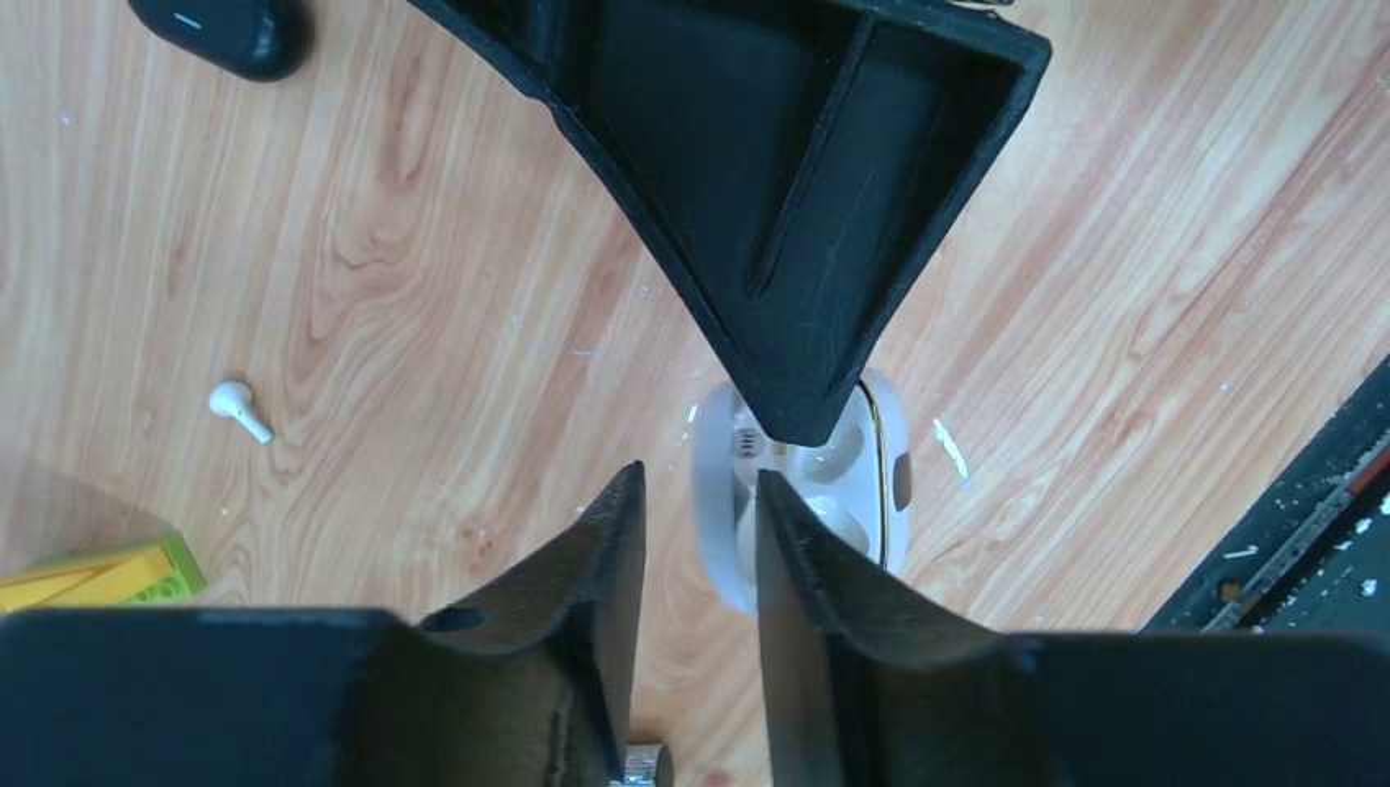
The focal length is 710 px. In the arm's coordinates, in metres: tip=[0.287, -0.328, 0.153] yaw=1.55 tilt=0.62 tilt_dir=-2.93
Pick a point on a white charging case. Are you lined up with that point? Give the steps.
White charging case: pixel (851, 474)
Going straight down, the gripper lands at: (760, 346)
Gap right in the image ≈ 0.032 m
Gap up in the image ≈ 0.002 m
Image right, in the arm's axes = (cos(yaw), sin(yaw)) = (cos(1.55), sin(1.55)) = (0.021, 1.000)
Image up, in the arm's axes = (-sin(yaw), cos(yaw)) = (-1.000, 0.021)
Move = gap right * image right + gap up * image up = 0.032 * (0.021, 1.000) + 0.002 * (-1.000, 0.021) = (-0.001, 0.032) m
New position = tip + move = (0.287, -0.328) + (-0.001, 0.032) = (0.286, -0.296) m
Length of the move = sqrt((-0.001)^2 + 0.032^2) = 0.032 m
Lined up (within 0.02 m)? 0.032 >= 0.02, so no
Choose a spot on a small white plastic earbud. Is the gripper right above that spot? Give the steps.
Small white plastic earbud: pixel (228, 400)
Going straight down, the gripper lands at: (760, 346)
Gap right in the image ≈ -0.232 m
Gap up in the image ≈ -0.032 m
Image right, in the arm's axes = (cos(yaw), sin(yaw)) = (cos(1.55), sin(1.55)) = (0.021, 1.000)
Image up, in the arm's axes = (-sin(yaw), cos(yaw)) = (-1.000, 0.021)
Move = gap right * image right + gap up * image up = -0.232 * (0.021, 1.000) + (-0.032) * (-1.000, 0.021) = (0.027, -0.233) m
New position = tip + move = (0.287, -0.328) + (0.027, -0.233) = (0.314, -0.561) m
Length of the move = sqrt(0.027^2 + (-0.233)^2) = 0.235 m
Lined up (within 0.02 m)? 0.235 >= 0.02, so no
